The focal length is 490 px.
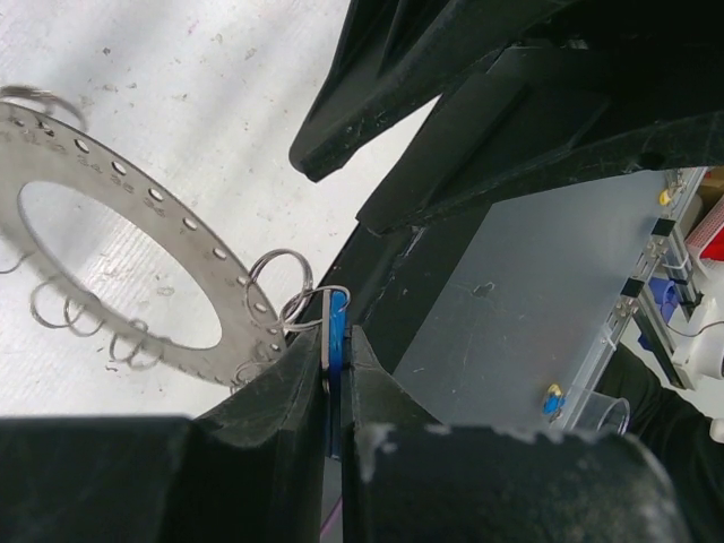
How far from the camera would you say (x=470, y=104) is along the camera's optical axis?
0.514 feet

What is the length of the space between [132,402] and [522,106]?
1.052ft

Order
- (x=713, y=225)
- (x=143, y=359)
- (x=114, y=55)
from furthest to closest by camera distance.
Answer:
(x=713, y=225), (x=143, y=359), (x=114, y=55)

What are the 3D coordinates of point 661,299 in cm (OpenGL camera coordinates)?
(53.4, -5.0, -87.7)

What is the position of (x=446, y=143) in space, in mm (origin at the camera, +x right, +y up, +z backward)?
(26, 40, -155)

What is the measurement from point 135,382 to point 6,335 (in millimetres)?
86

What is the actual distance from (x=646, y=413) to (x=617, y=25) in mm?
1124

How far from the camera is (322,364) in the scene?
0.11m

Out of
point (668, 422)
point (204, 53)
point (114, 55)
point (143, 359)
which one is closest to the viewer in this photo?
point (114, 55)

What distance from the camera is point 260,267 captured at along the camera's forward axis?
1.217 feet

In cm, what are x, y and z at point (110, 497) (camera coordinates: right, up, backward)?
(-1.6, -1.4, -3.0)

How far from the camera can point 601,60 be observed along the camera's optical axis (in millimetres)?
132

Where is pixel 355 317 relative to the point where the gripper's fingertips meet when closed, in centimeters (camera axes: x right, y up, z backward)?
(0.2, -2.3, -30.1)

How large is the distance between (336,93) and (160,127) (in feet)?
0.72

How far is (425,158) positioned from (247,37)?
236 millimetres

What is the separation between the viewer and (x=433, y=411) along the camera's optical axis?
55.6 centimetres

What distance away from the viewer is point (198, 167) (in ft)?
1.09

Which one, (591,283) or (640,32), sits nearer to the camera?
(640,32)

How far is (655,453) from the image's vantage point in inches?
39.47

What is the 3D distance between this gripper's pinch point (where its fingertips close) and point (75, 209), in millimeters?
227

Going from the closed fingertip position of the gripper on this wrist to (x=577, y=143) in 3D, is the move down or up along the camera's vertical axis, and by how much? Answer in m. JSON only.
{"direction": "up", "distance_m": 0.051}

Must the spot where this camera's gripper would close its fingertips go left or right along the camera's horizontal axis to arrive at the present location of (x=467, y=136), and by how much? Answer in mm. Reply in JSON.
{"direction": "right", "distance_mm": 40}

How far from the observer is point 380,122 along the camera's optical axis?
0.12 m

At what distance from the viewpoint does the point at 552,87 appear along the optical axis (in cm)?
13.7

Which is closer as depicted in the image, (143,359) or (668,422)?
(143,359)

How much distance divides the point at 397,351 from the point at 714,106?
40.9 cm

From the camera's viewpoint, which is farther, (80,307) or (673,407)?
(673,407)
